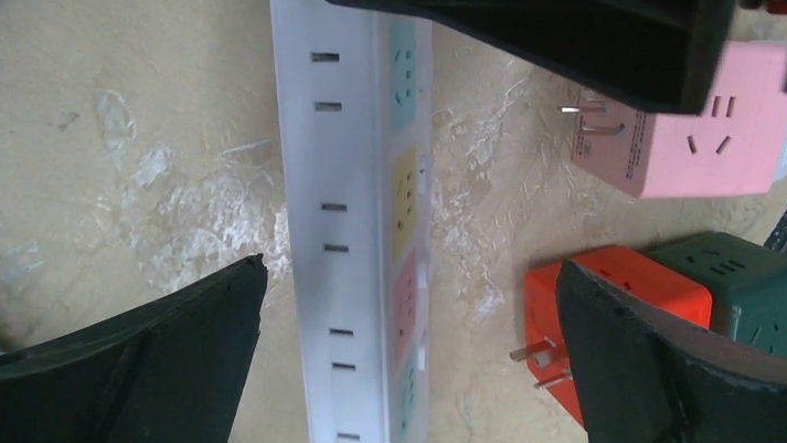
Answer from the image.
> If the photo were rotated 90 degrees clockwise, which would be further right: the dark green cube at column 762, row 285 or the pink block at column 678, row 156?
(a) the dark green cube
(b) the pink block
b
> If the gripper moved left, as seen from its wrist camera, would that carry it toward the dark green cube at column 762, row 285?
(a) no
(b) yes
a
